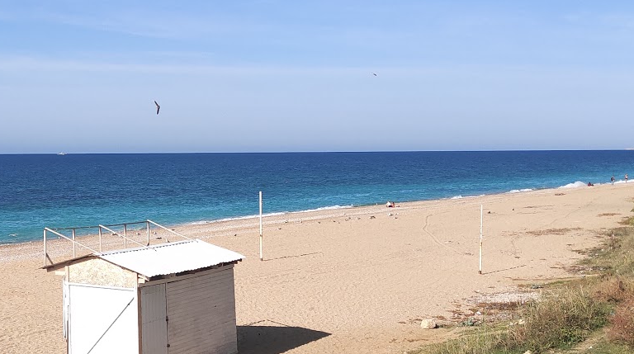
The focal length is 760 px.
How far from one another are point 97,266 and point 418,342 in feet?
21.6

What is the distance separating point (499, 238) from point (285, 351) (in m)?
20.3

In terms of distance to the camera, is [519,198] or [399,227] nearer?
[399,227]

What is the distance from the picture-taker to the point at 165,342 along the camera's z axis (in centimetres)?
1331

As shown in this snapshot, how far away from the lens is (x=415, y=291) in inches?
863

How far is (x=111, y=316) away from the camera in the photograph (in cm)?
1302

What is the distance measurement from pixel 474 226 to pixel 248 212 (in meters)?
19.6

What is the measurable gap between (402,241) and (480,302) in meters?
13.7

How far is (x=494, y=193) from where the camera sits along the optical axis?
70883 millimetres

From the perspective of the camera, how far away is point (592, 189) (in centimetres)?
6632

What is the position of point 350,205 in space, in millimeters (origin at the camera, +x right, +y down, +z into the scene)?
(2377, 2241, 58737)

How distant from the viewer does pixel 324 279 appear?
79.8ft

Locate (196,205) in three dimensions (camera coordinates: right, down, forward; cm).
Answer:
(-973, 235, 6043)

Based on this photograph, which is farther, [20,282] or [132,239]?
[132,239]

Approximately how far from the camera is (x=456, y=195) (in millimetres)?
71454

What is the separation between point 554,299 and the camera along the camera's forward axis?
13.7 meters

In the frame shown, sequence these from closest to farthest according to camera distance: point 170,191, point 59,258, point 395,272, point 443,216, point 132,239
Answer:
point 395,272, point 59,258, point 132,239, point 443,216, point 170,191

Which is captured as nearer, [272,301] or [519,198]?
[272,301]

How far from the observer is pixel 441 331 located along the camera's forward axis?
651 inches

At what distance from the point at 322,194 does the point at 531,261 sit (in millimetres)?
46265

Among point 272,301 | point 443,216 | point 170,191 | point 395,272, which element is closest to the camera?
point 272,301

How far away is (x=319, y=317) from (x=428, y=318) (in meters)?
2.58

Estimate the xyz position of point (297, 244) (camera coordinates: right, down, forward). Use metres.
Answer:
(-0.90, 2.93, 32.75)
